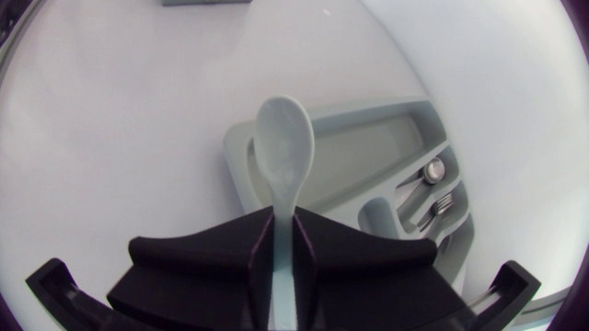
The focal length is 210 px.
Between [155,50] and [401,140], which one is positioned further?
[401,140]

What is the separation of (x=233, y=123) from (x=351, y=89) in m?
0.187

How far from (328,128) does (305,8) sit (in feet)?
0.918

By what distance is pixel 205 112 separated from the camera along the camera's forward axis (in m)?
0.178

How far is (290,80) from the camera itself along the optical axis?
0.777 ft

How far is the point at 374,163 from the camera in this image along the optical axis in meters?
0.248

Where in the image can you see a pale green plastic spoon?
[282,151]

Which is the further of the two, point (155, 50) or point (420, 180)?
point (420, 180)

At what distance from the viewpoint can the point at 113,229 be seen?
111 millimetres

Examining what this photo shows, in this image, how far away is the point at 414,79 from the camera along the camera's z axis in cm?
44.7

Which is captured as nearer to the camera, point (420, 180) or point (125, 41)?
point (125, 41)

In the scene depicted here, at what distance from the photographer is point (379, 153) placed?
26.1cm

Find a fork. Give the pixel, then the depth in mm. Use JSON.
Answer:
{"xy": [440, 207], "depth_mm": 279}

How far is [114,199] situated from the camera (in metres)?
0.119

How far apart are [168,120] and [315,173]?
0.478ft

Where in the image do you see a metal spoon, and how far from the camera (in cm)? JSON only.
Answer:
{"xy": [430, 170], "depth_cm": 29.1}

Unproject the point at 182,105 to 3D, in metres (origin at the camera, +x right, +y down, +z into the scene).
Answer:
(-0.094, -0.045, 0.170)

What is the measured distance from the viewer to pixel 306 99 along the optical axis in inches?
9.28

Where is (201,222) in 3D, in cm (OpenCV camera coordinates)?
(-6.5, 5.2, 14.6)

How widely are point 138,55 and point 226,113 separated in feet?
0.406
